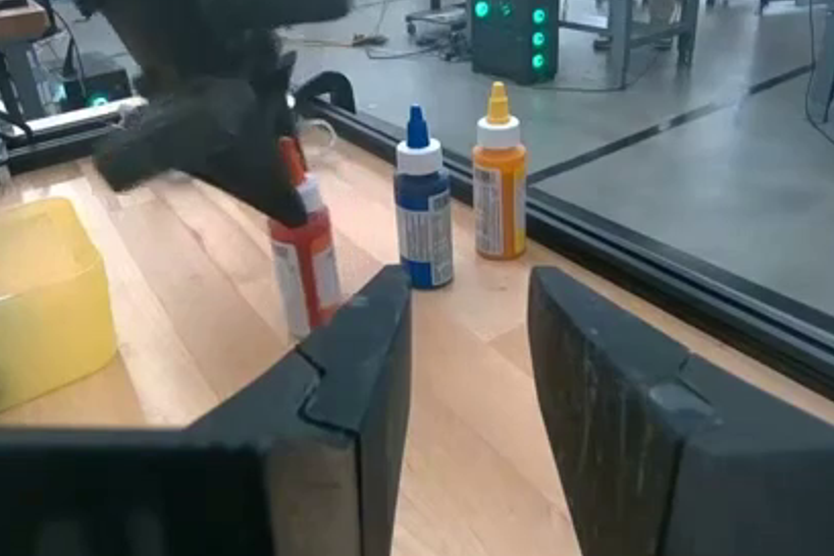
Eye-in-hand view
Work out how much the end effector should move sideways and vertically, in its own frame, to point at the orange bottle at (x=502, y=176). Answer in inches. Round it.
You'd move 2 in to the right and 3 in down.
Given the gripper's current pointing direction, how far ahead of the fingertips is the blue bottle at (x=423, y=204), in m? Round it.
Close to 0.28 m.
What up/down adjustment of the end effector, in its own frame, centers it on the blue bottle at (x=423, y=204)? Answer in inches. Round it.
The up/down move of the end effector in its own frame that lines it up with the blue bottle at (x=423, y=204) is 3 in down.
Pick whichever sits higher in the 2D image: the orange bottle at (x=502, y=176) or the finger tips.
In the 2D image, the orange bottle at (x=502, y=176) appears higher than the finger tips.
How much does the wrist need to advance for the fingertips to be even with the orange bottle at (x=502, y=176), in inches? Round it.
It's 12 in.
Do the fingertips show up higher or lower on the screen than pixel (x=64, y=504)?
The fingertips are higher in the camera image.
